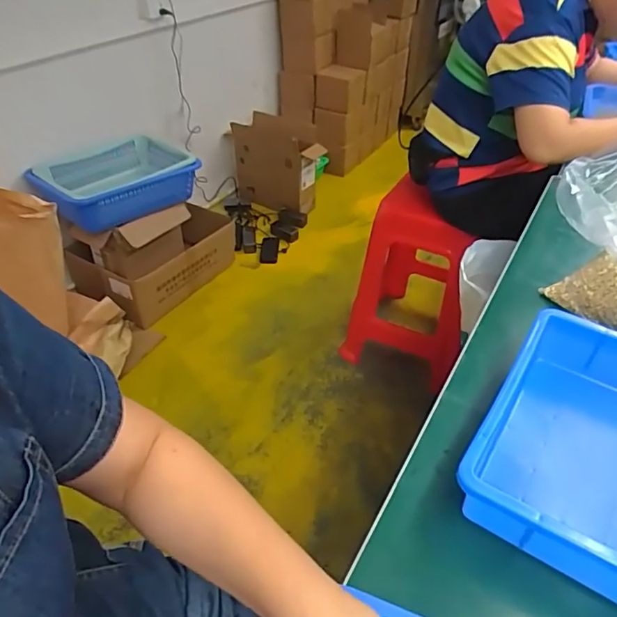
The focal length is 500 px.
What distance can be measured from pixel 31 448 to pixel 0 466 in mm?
22

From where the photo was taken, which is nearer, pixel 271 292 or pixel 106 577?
pixel 106 577

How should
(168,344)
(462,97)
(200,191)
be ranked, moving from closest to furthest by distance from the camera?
(462,97), (168,344), (200,191)

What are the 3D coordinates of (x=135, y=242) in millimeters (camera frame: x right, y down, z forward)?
(-569, -216, 1652)

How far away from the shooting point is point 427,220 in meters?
1.315

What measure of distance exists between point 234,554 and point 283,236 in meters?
2.001

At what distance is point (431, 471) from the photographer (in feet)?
1.476

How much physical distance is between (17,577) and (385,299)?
1.709 metres

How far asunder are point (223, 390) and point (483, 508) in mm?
1306

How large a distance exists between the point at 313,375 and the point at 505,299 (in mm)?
1071

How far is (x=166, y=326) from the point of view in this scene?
1.859 meters

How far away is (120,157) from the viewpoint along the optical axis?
1.866 metres

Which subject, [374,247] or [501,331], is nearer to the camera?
[501,331]

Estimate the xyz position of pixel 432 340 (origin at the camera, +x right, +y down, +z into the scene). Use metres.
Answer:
(0.367, 0.094, 1.494)

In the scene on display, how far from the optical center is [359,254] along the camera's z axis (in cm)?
215.4

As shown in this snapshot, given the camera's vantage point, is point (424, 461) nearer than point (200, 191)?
Yes

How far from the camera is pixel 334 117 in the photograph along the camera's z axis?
254.9cm

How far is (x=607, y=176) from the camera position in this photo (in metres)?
0.646

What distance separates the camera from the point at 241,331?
1.791 m

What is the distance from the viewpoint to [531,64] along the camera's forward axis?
3.079 feet

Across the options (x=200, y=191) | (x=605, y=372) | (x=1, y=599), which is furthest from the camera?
(x=200, y=191)

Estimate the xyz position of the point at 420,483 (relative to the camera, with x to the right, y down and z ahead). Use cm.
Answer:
(10.0, 15.5, 44.5)

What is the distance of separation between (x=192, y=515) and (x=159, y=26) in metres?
2.101
